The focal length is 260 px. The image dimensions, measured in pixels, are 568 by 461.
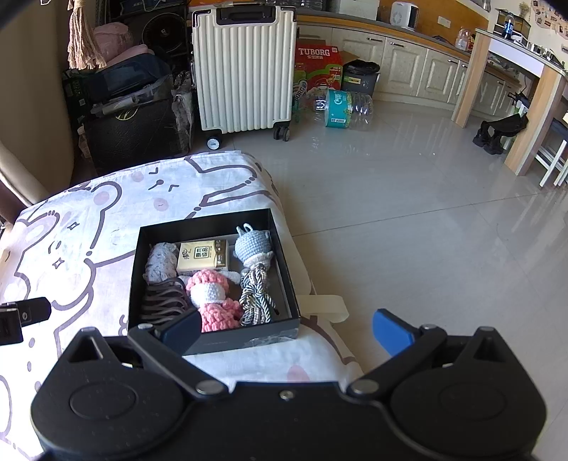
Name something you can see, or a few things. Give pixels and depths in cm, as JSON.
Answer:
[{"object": "white suitcase", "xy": [245, 71], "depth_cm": 74.5}, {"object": "pink-and-white crochet toy", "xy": [213, 298], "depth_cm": 30.6}, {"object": "blue-grey crochet toy", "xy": [254, 246], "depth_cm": 35.7}, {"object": "cartoon-bear cloth", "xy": [78, 227], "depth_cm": 42.8}, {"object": "tissue pack", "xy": [202, 259], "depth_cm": 36.0}, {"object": "black open box", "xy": [137, 270], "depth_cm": 30.4}]

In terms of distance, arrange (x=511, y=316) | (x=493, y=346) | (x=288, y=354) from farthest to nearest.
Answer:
(x=511, y=316) → (x=288, y=354) → (x=493, y=346)

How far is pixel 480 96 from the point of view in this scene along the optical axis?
1464mm

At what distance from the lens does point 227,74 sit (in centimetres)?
73.6

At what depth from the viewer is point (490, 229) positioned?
0.76 metres

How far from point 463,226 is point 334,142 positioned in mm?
594

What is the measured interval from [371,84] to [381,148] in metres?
0.44

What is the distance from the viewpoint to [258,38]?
65.8 cm

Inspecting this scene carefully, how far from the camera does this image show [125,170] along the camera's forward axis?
530mm

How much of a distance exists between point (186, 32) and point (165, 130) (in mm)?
641

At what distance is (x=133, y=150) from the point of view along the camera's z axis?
0.76 m

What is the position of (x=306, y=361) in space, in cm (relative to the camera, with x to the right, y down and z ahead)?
(2.2, 14.5, 31.0)

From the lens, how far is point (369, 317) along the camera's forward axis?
1.779ft

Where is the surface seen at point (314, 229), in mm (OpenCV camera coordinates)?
(66, -45, 694)

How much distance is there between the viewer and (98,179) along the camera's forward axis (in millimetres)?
516

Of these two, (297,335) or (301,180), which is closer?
(297,335)

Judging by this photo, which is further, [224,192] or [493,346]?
[224,192]

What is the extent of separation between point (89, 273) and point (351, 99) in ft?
3.59
